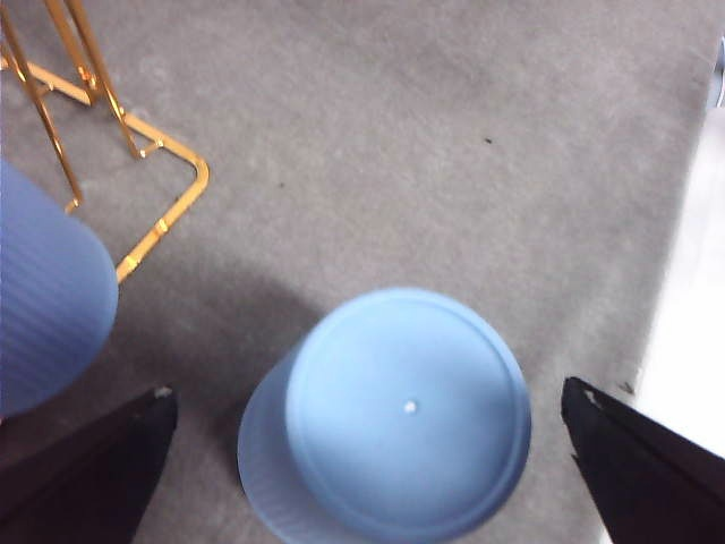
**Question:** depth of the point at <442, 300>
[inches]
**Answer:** I'd estimate 4.9 inches.

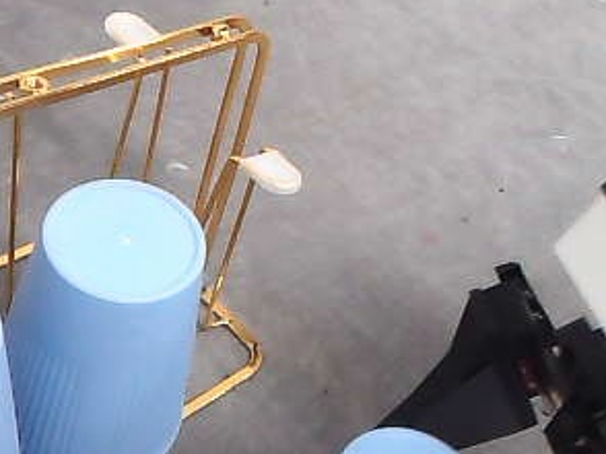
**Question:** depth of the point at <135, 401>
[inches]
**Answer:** I'd estimate 13.7 inches.

